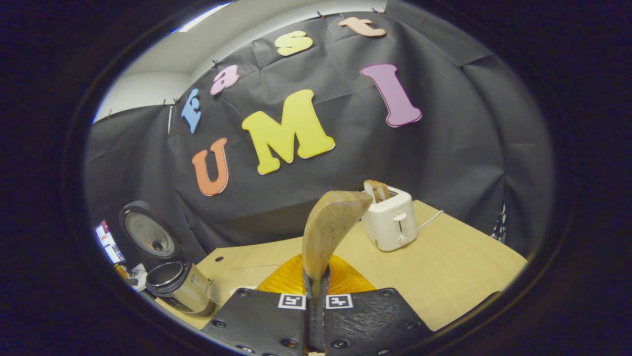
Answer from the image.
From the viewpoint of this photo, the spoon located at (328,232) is 9.0 cm away.
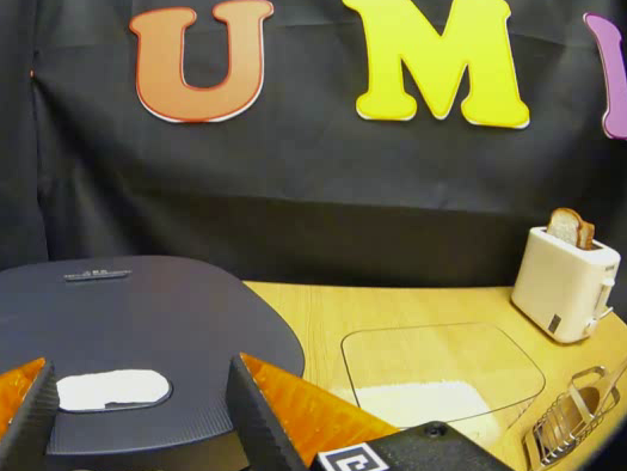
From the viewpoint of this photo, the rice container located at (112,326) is 16.2 cm away.
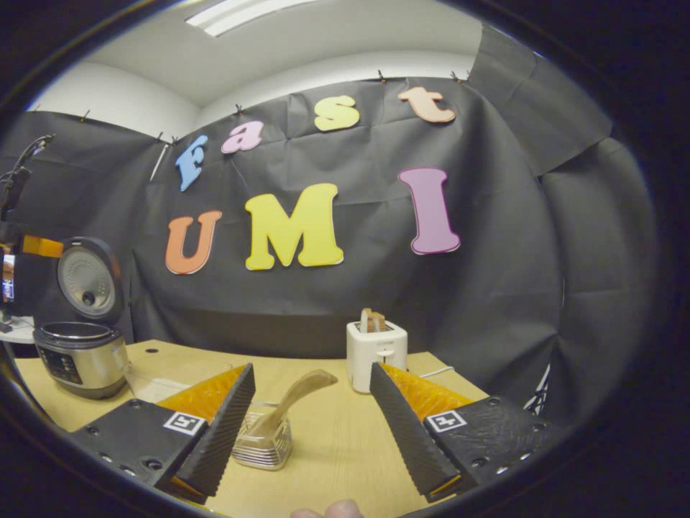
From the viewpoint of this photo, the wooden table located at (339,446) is 25.4 cm away.
